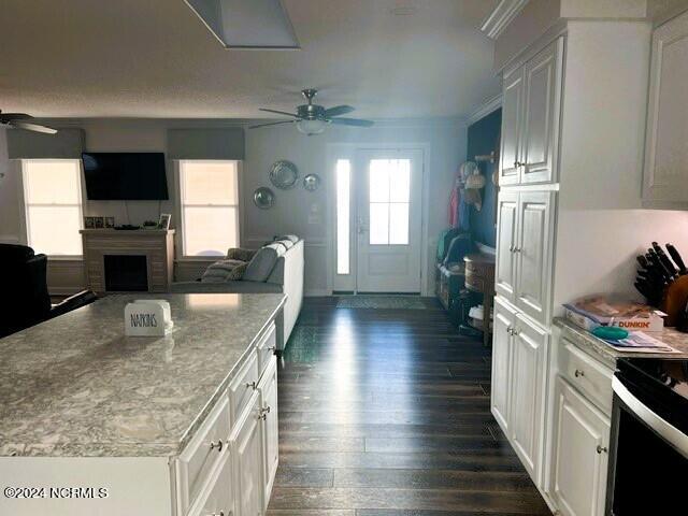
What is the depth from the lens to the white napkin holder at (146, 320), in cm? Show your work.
Edge pixels: (124, 320), (173, 321)
True span across the line of sight ~ 17.6 cm
Apparent span = sqrt((173 - 124)**2 + (321 - 320)**2) = 49 px
Focal length ~ 480 px
Distance = focal length * true span / apparent span = 480 * 17.6 / 49 = 172.4 cm
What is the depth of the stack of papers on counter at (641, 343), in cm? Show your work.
Edge pixels: (602, 340), (681, 352)
True span across the line of sight ~ 28.4 cm
Apparent span = sqrt((681 - 602)**2 + (352 - 340)**2) = 80 px
Distance = focal length * true span / apparent span = 480 * 28.4 / 80 = 170.4 cm
